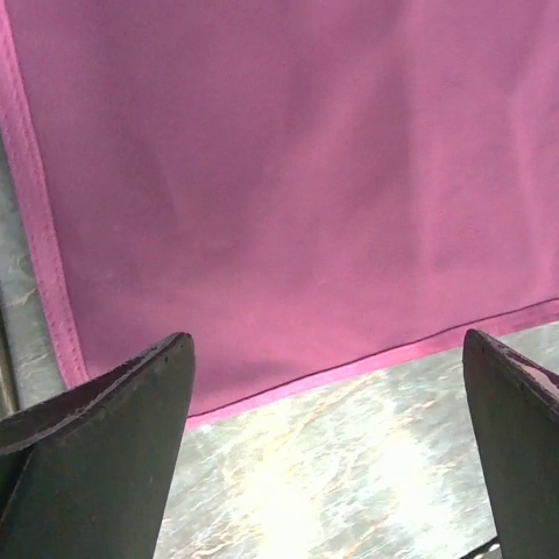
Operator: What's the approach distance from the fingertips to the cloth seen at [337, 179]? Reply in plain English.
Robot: 2.7 inches from the fingertips.
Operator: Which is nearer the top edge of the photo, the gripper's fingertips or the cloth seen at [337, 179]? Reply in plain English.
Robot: The cloth seen at [337, 179] is nearer the top of the photo than the gripper's fingertips.
